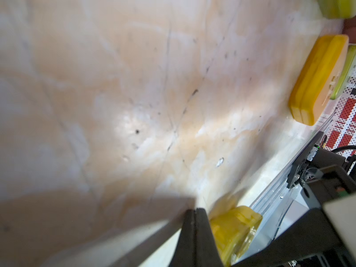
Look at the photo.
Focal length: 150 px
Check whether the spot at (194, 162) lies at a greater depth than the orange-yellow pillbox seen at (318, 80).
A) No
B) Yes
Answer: A)
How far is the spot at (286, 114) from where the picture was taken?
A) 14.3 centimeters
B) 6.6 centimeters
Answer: A)
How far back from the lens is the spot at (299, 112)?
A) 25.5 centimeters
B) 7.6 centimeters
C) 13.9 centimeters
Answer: C)
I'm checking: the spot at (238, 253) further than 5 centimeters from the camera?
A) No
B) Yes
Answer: B)
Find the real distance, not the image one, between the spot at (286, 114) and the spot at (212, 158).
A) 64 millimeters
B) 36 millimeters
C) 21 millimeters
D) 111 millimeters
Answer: D)
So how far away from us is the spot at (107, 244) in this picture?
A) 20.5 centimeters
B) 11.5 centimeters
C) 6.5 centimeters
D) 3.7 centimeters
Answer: C)
